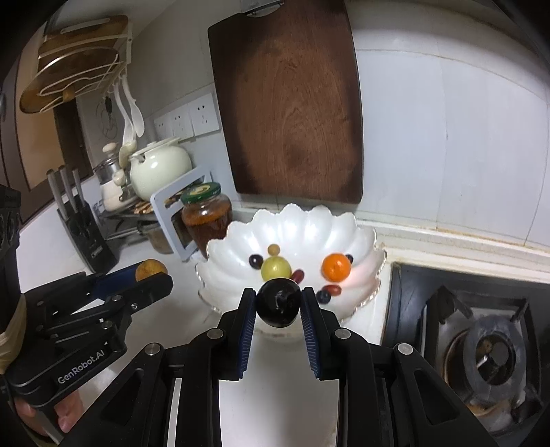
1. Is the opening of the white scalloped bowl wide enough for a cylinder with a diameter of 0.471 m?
no
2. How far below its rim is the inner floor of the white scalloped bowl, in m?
0.061 m
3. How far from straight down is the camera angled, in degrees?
60°
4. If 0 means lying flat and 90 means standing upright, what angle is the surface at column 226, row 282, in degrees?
48°
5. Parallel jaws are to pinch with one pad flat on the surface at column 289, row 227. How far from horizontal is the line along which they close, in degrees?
40°
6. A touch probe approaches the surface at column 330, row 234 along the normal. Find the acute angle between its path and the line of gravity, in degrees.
51°
